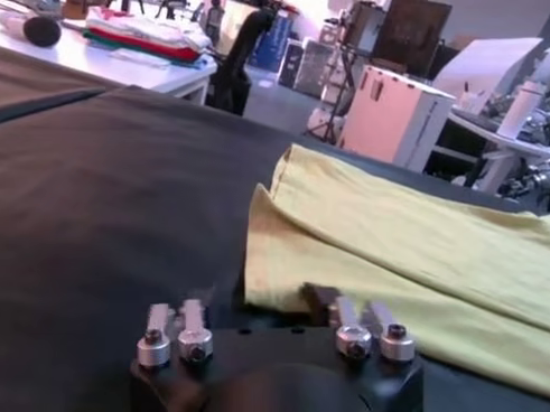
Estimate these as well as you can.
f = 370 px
If I'm looking through this camera, how far away is the T-shirt located at (429, 258)? (Unit: millimetres)

347 mm

If I'm looking through this camera, how far away is pixel (458, 58)? (Unit: millimetres)

2842 mm

If I'm looking through this camera, how far away is pixel (504, 232)? (Unit: millimetres)

472 mm

If I'm looking through this camera, how far away is pixel (213, 209)? (Unit: millimetres)

321 mm

If I'm looking through this camera, how far away is pixel (502, 155)? (Unit: millimetres)

1347 mm

